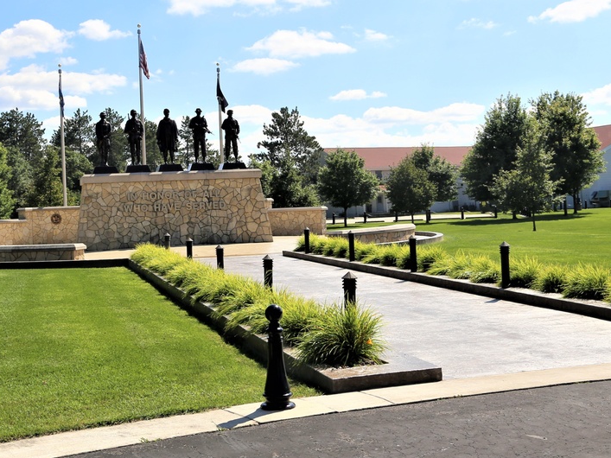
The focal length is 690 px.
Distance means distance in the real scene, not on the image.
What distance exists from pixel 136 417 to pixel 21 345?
149 inches

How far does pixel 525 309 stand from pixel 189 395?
263 inches

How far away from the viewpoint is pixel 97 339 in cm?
944

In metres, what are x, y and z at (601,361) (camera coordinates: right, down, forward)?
(3.22, 1.44, 7.76)

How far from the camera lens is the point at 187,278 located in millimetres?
13629

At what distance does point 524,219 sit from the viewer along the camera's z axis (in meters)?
55.4

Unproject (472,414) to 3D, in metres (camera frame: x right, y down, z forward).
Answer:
(1.37, 1.53, 5.83)

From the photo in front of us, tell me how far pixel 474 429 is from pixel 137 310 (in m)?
8.04

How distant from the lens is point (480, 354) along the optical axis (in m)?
8.27

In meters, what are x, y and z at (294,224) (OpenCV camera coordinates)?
(-0.55, -0.23, 33.33)

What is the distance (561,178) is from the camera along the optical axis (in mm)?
59038

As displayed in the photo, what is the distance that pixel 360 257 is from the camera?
64.1 ft

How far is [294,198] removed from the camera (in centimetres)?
5557

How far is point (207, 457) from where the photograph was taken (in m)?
5.00

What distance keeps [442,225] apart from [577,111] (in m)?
24.2

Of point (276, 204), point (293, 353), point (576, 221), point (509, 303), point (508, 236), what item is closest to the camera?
point (293, 353)

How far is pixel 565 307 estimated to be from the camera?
36.9ft

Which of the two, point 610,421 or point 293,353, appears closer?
point 610,421

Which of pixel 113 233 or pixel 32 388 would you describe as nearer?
pixel 32 388

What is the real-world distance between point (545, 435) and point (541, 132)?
48.3 metres

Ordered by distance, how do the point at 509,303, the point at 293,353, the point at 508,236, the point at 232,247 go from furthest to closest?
the point at 508,236 > the point at 232,247 > the point at 509,303 > the point at 293,353

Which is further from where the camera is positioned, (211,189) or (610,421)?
(211,189)

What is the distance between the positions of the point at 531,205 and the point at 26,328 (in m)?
38.3
